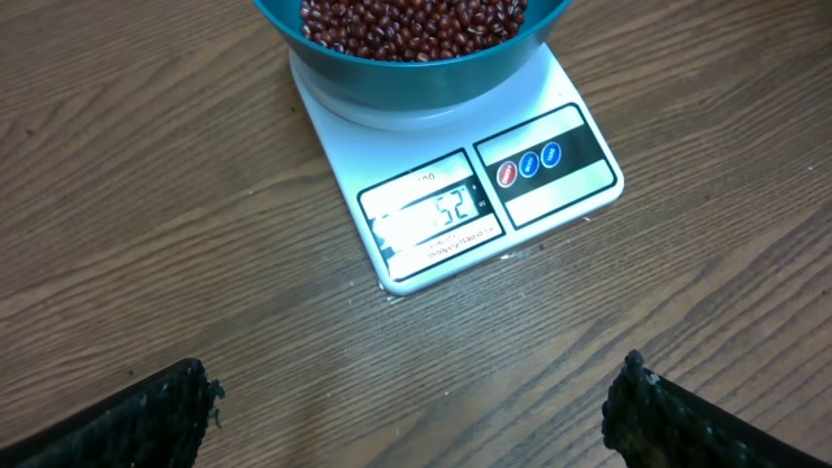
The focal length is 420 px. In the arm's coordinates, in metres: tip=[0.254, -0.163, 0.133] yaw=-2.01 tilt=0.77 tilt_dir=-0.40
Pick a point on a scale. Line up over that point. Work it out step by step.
Scale: at (466, 176)
Spot straight below the gripper: (422, 378)
Gap right in the picture ≈ 0.024 m
Gap up in the picture ≈ 0.109 m
Picture right, in the arm's axes = (cos(yaw), sin(yaw)) = (cos(-2.01), sin(-2.01)) = (-0.425, -0.905)
Picture up, in the arm's axes = (-sin(yaw), cos(yaw)) = (0.905, -0.425)
Move = gap right × picture right + gap up × picture up = 0.024 × (-0.425, -0.905) + 0.109 × (0.905, -0.425) = (0.088, -0.068) m
Goal = tip + move = (0.254, -0.163) + (0.088, -0.068) = (0.342, -0.231) m
Distance to move = √(0.088² + (-0.068)²) = 0.111 m
Lined up to begin with (within 0.02 m)? 0.111 ≥ 0.02, so no
